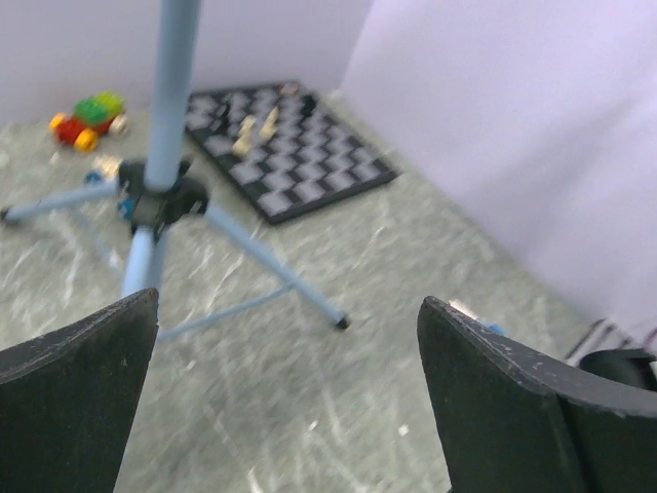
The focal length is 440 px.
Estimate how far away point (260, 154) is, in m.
0.72
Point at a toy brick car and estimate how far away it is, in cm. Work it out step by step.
Location: (97, 118)
Opposite edges: (59, 140), (123, 105)
Size in pixels = sqrt((123 - 59)^2 + (140 - 105)^2) = 73 px
Physical size ≈ 10.5 cm
Depth = focal length * physical size / size in pixels = 440 * 10.5 / 73 = 63.3 cm
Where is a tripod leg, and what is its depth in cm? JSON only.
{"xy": [218, 218], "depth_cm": 32.9}
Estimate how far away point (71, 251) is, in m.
0.51
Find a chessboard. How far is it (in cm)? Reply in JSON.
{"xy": [308, 168], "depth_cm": 73.2}
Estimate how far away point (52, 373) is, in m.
0.09
